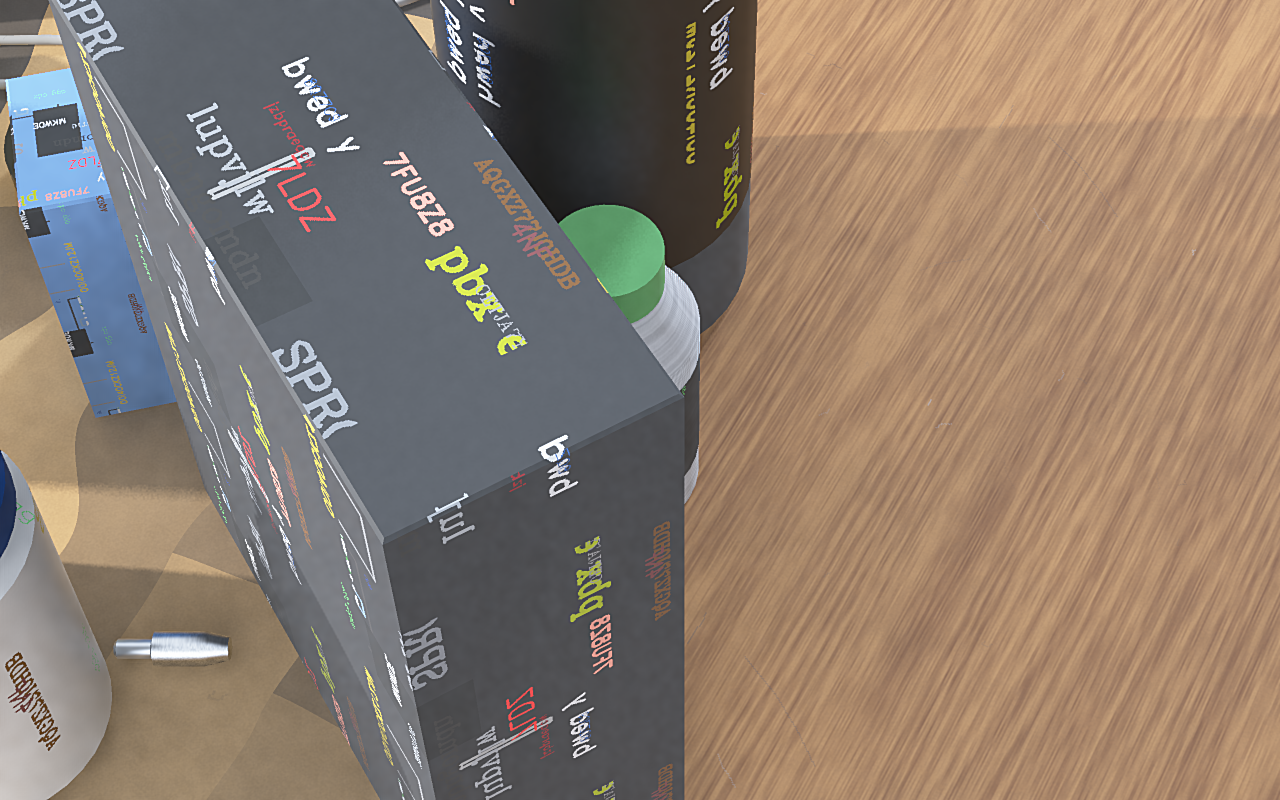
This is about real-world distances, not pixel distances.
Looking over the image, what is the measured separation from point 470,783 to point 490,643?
2.20 inches

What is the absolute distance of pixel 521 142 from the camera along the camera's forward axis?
60.5 centimetres

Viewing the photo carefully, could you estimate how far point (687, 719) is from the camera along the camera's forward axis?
0.613 meters

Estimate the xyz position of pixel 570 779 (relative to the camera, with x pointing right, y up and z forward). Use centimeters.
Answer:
(-1.6, -8.8, 52.8)

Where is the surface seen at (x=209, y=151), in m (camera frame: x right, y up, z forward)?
(-0.088, 0.051, 0.464)

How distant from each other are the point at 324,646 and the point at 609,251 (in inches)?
4.79

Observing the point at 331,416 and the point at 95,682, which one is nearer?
the point at 331,416

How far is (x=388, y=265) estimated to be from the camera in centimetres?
44.6

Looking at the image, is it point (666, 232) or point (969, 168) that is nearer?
point (666, 232)

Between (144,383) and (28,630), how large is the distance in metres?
0.133

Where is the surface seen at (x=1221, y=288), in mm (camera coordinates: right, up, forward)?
(177, 34, 693)

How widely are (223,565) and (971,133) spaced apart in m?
0.274

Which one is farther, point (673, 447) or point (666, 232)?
point (666, 232)

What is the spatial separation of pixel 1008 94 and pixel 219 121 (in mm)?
344

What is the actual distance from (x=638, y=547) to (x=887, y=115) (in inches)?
12.20

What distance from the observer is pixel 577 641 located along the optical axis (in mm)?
479

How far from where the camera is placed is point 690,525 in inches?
25.52

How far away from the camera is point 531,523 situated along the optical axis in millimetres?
433

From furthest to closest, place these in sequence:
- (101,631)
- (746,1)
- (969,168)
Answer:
(969,168) > (101,631) > (746,1)

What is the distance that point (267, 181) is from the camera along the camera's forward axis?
1.506 feet

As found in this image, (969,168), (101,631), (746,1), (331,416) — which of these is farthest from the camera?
(969,168)

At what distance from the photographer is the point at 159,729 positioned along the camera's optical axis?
61.3 centimetres

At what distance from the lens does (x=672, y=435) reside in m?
0.436
